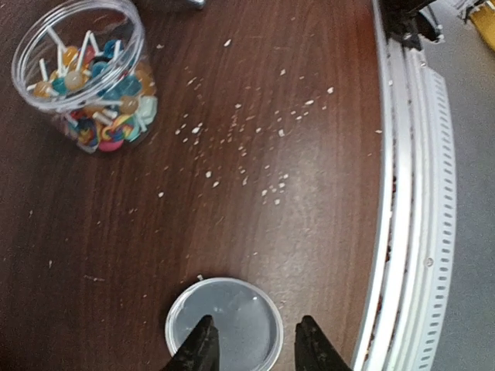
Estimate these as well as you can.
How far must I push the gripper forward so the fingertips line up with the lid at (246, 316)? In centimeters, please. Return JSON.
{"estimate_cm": 7.4}
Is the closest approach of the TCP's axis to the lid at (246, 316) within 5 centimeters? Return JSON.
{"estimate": false}
